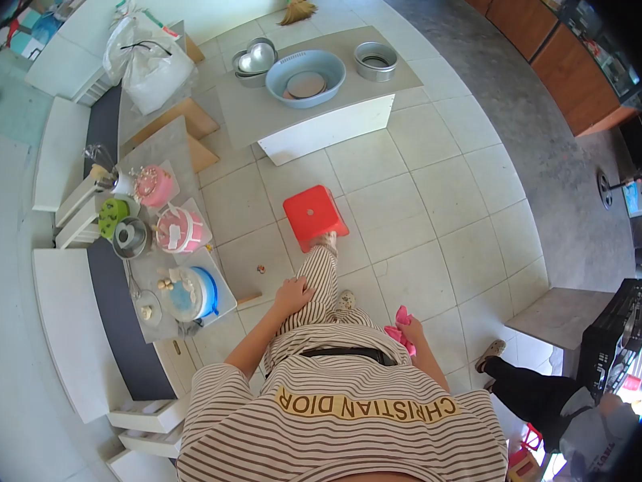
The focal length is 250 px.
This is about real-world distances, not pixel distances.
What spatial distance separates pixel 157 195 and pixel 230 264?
61.8 centimetres

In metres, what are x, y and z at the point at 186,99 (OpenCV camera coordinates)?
(-0.685, -0.751, 0.994)

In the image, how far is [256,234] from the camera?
1368 mm

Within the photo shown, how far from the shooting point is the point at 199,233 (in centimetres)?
86.9

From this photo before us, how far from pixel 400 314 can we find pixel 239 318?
98.9cm

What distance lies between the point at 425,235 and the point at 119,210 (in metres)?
1.584

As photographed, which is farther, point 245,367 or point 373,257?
point 373,257

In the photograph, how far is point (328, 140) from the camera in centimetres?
127.0

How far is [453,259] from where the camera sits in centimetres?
126.8

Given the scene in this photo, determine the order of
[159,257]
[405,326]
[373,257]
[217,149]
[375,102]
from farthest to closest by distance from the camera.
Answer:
[217,149] > [373,257] > [375,102] > [159,257] > [405,326]

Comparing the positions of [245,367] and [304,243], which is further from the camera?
[304,243]

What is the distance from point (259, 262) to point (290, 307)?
875 millimetres

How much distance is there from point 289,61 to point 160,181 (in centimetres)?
76.0

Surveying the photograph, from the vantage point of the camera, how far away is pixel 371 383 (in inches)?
10.83

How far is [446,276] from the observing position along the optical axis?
1.249m

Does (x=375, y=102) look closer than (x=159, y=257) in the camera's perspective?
No

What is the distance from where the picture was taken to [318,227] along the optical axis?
1.137 m

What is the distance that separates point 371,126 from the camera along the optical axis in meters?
1.257

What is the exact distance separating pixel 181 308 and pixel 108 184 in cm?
72.2

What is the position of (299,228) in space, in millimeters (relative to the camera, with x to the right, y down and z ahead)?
(-99, -57, 1130)

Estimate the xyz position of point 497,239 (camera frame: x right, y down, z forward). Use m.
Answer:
(1.097, -0.022, 1.239)

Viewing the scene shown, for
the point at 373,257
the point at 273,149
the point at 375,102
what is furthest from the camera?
the point at 373,257

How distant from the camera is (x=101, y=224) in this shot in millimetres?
855
